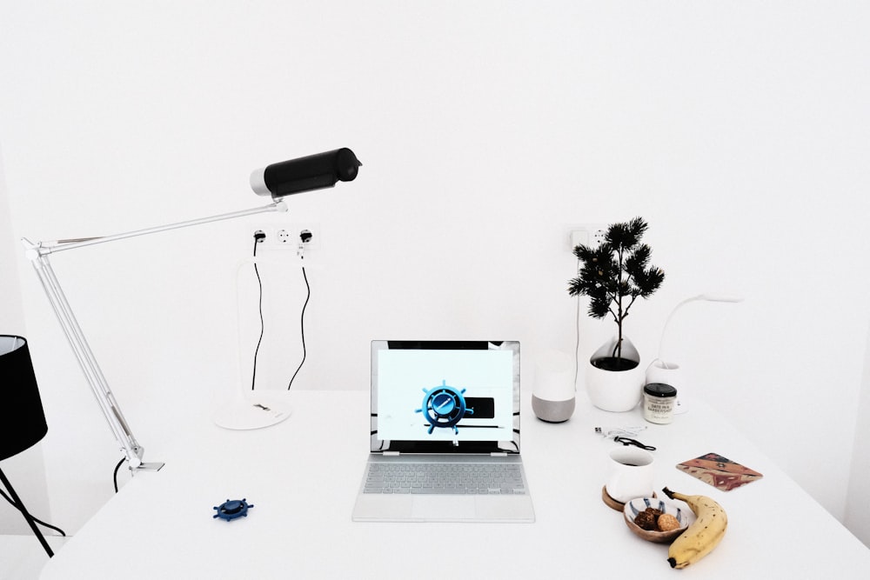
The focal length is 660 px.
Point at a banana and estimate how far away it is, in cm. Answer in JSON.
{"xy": [697, 530], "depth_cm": 93.3}
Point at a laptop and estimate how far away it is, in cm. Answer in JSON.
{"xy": [445, 434], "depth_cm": 122.0}
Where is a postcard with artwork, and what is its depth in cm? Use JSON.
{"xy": [719, 471], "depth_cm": 115.2}
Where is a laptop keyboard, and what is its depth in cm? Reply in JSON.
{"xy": [445, 478], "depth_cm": 113.9}
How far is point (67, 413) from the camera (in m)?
1.82
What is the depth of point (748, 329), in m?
1.70
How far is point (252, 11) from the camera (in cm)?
160.3
